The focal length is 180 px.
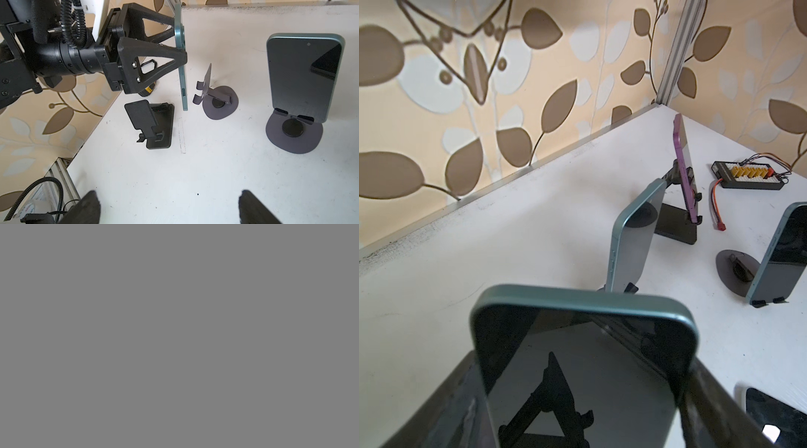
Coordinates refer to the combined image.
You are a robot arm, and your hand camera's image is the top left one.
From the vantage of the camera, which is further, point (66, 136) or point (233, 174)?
point (66, 136)

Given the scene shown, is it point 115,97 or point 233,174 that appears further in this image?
point 115,97

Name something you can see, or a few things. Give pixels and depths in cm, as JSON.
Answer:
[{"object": "teal phone", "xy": [185, 92], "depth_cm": 26.1}]

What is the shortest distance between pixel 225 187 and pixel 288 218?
3.99 inches

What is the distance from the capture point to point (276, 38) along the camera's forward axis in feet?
0.679

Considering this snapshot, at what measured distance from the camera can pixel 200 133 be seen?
42.5 cm

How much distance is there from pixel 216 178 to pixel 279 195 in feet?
0.343

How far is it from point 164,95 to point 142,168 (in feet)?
0.649

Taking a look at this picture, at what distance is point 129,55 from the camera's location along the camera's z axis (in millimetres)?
188

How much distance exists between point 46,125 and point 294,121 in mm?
681

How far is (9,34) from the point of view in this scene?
0.184m

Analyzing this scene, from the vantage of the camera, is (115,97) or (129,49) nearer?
(129,49)

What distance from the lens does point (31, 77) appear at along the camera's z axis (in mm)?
204

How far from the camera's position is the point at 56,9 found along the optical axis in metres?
0.202

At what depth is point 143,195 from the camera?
423mm

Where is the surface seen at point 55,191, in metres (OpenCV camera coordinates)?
(-0.389, 0.231, 0.559)

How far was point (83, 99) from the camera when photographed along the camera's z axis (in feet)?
2.035

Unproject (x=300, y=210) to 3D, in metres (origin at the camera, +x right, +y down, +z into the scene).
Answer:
(0.182, 0.140, 0.294)
